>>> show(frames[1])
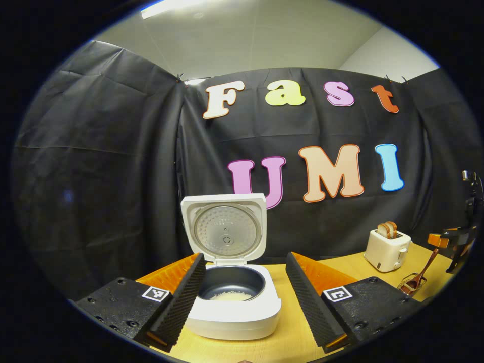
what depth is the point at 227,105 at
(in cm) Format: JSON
{"estimate_cm": 95.3}
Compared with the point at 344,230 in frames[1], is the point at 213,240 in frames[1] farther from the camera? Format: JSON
{"estimate": false}
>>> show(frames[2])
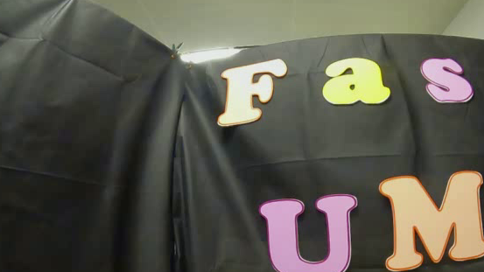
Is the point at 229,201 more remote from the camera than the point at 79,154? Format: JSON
{"estimate": true}
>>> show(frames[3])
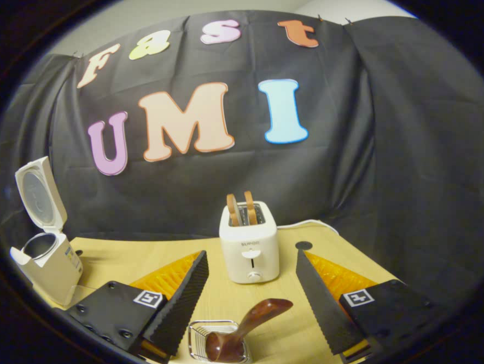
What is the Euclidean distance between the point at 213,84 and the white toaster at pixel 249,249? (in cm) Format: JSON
{"estimate_cm": 70.5}
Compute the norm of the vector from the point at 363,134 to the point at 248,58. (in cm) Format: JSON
{"estimate_cm": 67.7}
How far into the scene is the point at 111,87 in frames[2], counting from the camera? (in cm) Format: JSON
{"estimate_cm": 87.1}
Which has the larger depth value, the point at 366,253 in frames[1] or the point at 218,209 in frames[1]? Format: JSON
{"estimate": "point at 366,253 in frames[1]"}
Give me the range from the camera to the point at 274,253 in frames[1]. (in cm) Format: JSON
{"estimate_cm": 80.9}
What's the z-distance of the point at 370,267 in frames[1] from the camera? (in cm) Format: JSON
{"estimate_cm": 43.3}
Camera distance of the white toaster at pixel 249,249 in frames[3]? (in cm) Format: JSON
{"estimate_cm": 33.5}
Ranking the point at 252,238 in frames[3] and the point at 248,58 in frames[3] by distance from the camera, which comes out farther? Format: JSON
{"estimate": "point at 248,58 in frames[3]"}
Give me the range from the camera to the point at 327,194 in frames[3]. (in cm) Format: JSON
{"estimate_cm": 72.6}
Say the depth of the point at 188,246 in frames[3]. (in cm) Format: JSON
{"estimate_cm": 57.7}
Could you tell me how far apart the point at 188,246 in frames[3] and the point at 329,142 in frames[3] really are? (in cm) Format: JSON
{"estimate_cm": 74.6}
